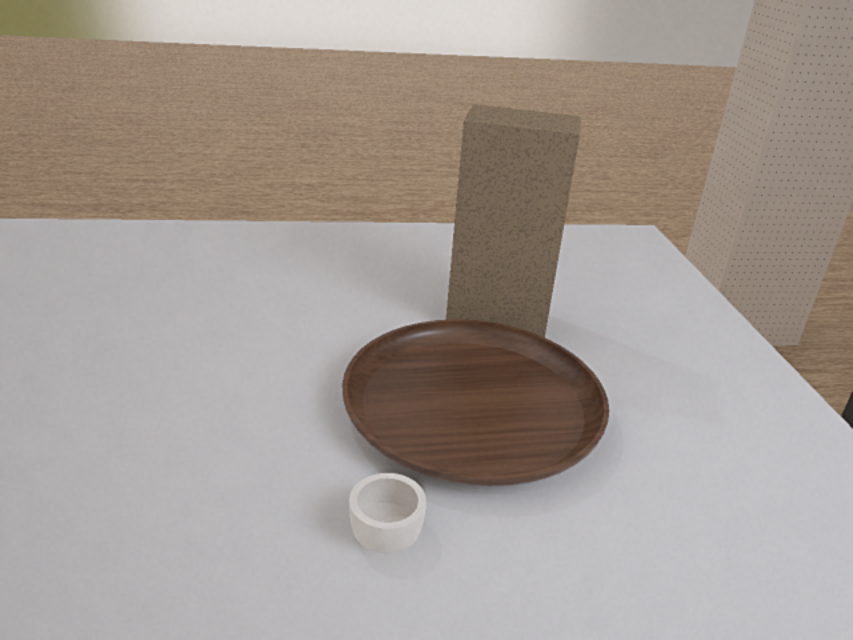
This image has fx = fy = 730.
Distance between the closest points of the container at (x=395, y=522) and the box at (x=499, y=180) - 0.18 meters
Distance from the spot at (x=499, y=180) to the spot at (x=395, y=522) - 0.23 meters
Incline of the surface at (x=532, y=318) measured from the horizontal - 90°
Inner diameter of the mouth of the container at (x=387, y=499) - 0.03 meters
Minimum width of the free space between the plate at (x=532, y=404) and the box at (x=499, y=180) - 0.01 meters
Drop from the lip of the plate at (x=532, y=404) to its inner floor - 0.01 meters
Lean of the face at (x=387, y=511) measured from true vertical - 90°
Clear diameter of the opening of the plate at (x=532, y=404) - 0.15 meters
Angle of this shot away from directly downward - 60°
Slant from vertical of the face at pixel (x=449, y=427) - 90°
